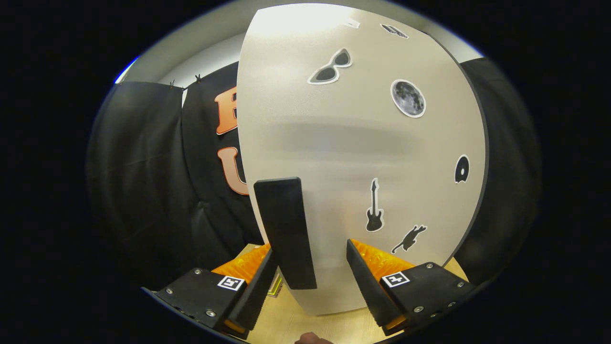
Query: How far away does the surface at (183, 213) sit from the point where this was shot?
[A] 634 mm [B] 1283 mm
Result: [A]
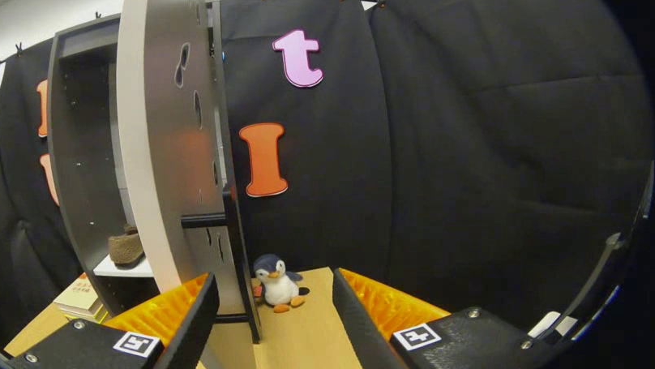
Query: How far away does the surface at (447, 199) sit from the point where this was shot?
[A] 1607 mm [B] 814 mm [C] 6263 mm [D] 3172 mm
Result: [B]
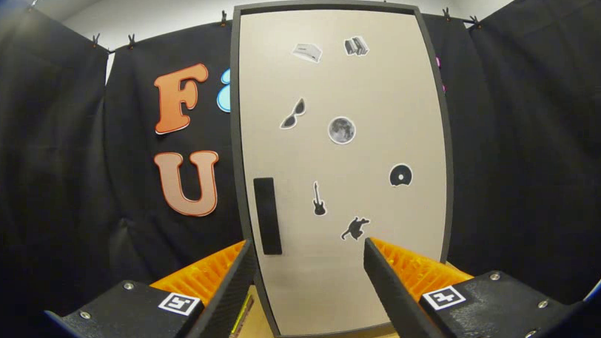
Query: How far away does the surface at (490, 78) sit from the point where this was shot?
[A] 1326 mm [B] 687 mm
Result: [B]
